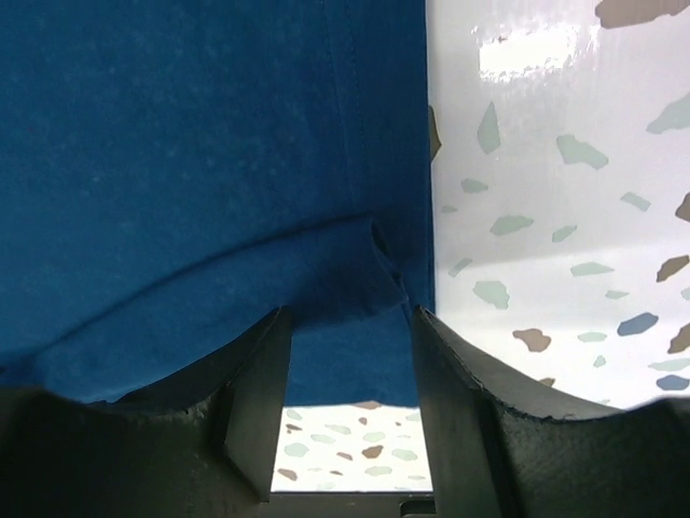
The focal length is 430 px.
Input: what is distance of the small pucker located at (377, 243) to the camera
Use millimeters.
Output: approx. 145 millimeters
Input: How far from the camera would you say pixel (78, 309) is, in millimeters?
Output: approx. 193 millimeters
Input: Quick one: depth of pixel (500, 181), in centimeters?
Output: approx. 13.6 centimeters
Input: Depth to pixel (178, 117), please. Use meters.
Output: approx. 0.127 meters
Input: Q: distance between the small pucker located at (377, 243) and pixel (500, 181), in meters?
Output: approx. 0.044 meters
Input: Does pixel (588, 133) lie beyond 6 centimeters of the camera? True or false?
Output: true
